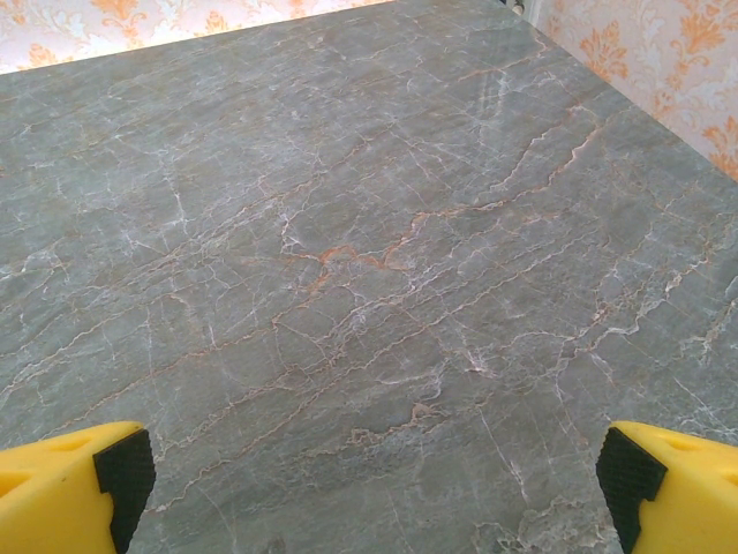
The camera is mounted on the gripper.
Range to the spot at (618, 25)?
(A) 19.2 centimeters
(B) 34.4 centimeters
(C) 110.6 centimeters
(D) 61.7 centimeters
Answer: B
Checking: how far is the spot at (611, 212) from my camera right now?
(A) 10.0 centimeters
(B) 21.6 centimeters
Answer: B
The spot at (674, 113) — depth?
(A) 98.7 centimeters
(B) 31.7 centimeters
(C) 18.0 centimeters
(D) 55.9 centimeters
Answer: B
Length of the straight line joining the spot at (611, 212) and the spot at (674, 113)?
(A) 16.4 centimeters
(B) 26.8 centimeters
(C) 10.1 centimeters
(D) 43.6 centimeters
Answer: A
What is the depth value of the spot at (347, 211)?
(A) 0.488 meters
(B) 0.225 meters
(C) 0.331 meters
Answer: B
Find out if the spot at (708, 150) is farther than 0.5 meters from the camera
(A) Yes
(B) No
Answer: B
